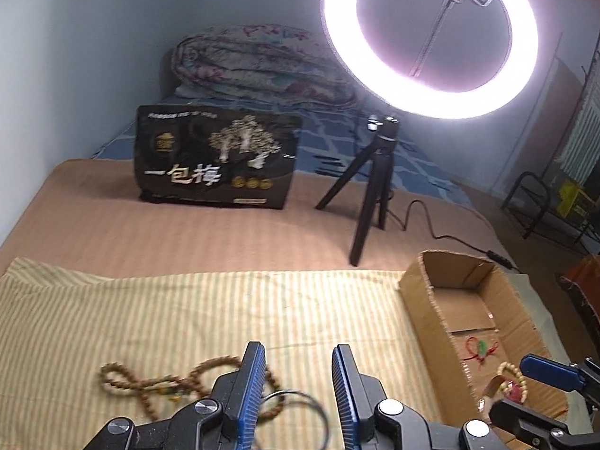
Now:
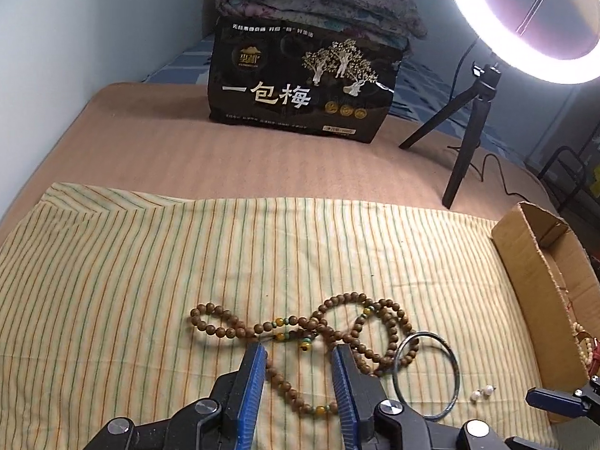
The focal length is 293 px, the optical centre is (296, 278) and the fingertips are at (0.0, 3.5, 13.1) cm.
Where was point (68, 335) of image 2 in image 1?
[24, 379]
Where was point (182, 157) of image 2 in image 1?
[112, 237]
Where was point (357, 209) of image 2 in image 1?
[248, 279]
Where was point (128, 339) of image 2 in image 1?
[61, 385]
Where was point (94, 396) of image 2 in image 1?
[39, 424]
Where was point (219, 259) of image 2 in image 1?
[126, 328]
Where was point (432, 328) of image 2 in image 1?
[304, 386]
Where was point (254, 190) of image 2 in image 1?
[163, 267]
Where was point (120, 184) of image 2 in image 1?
[63, 262]
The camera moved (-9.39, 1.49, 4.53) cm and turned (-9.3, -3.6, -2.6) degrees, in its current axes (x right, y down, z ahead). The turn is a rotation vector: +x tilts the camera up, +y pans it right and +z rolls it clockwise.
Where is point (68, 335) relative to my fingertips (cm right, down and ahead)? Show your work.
Same point in image 1: (24, 379)
Lens distortion: too large to triangulate
Depth ≈ 15.8 cm
Right of the camera ≈ -16.2 cm
Down from the camera ≈ 4.1 cm
Offset = (right, down, depth) − fingertips = (-16.2, 4.1, 15.8) − (0.0, 3.5, 13.1) = (-16.2, 0.6, 2.7) cm
Between the fingers? no
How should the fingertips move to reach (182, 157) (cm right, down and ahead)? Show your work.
Same point in image 1: (112, 237)
Lens distortion: too large to triangulate
Depth ≈ 28.2 cm
Right of the camera ≈ -12.4 cm
Down from the camera ≈ -13.1 cm
Offset = (right, down, depth) − fingertips = (-12.4, -13.1, 28.2) − (0.0, 3.5, 13.1) = (-12.4, -16.6, 15.1) cm
Between the fingers? no
